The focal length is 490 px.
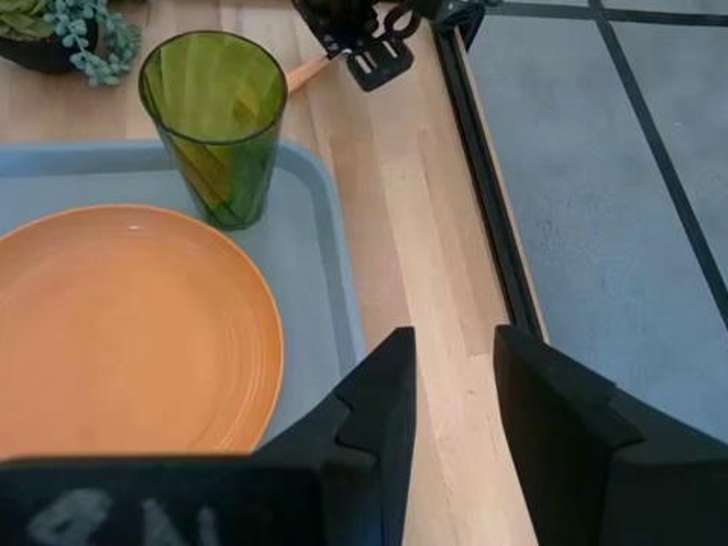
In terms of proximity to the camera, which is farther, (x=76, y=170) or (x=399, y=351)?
(x=76, y=170)

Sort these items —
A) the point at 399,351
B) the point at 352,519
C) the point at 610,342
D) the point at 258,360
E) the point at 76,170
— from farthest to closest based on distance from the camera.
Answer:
the point at 610,342, the point at 76,170, the point at 258,360, the point at 399,351, the point at 352,519

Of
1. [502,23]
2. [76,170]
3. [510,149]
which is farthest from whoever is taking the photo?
[502,23]

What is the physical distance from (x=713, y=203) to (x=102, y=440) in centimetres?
192.7

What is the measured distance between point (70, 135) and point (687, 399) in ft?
5.156

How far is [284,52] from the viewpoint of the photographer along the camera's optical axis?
542 mm

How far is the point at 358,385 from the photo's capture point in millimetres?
76

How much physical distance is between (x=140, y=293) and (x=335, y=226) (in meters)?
0.173

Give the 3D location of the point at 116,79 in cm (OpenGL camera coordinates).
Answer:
(-23.3, 18.3, -48.0)

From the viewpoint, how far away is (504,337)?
0.099 metres

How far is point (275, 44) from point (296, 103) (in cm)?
8.1

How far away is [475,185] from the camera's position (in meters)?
0.523

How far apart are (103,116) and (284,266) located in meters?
0.223

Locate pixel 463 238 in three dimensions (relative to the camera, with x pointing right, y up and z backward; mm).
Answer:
(102, 35, -497)

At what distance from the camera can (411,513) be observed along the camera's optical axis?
0.398 metres

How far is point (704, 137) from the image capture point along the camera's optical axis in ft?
5.705

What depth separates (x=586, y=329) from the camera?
1367 mm

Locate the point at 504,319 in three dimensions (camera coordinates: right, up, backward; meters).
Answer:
(0.138, -0.045, -0.474)

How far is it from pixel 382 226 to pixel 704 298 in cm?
146.4

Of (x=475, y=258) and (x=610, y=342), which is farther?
(x=610, y=342)

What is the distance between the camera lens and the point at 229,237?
455 mm

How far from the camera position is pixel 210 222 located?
44.9 centimetres

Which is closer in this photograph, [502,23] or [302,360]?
[302,360]
